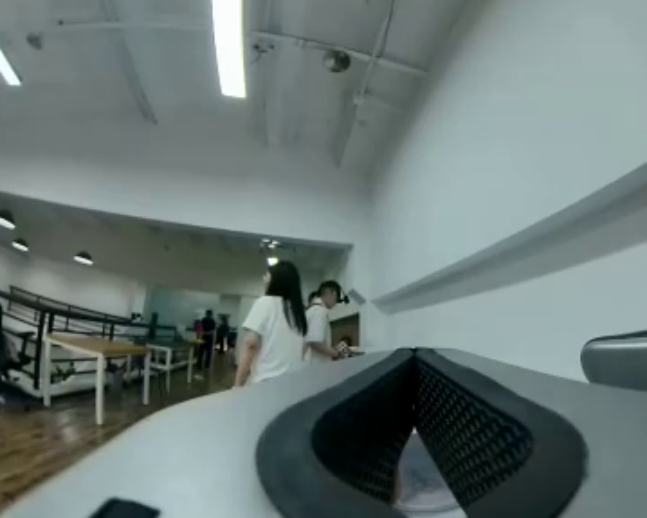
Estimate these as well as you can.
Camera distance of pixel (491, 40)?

0.91 m.

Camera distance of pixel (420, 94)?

1.81 m.

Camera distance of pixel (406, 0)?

1.25 m.

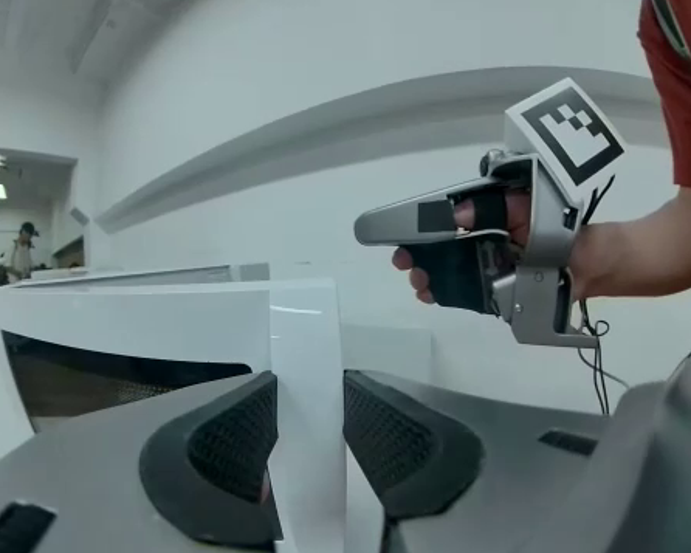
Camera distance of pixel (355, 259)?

0.81 m.

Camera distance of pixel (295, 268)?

0.89 m.

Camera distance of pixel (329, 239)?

0.83 m.

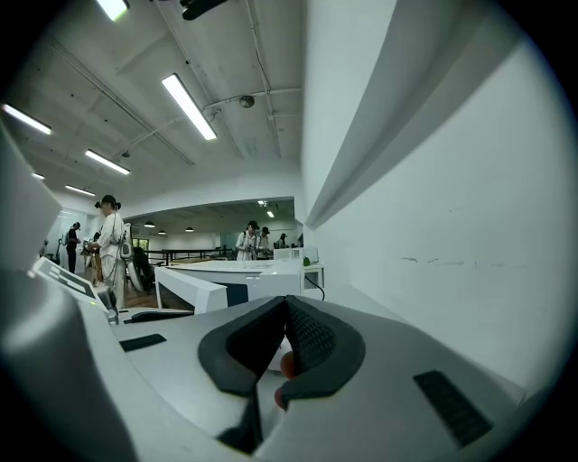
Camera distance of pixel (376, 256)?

0.60 m.

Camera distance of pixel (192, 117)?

1.33 m.

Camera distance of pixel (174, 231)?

4.23 m.

